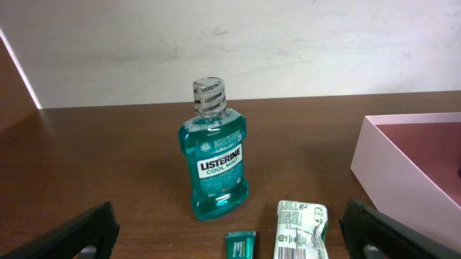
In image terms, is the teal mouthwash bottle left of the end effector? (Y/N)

Y

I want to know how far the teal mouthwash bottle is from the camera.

~23.8 centimetres

